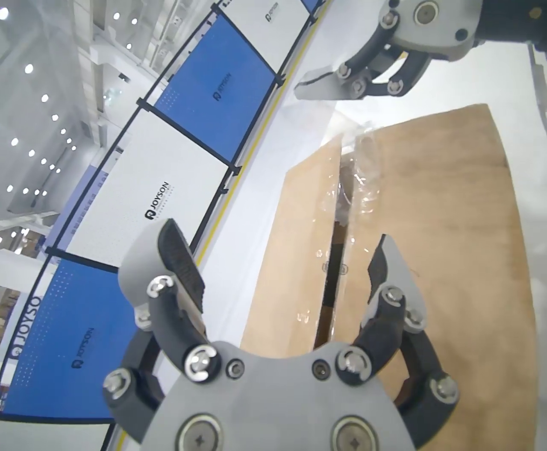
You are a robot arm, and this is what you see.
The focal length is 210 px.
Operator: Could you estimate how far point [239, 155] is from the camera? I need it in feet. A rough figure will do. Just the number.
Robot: 8
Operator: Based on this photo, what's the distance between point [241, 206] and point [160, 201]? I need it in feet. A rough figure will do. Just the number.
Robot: 3
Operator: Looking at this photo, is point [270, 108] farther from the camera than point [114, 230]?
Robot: Yes
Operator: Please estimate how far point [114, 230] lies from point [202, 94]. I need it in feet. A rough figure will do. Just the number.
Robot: 5
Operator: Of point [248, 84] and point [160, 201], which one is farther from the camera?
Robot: point [248, 84]
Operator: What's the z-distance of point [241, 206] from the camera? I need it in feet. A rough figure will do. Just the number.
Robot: 7
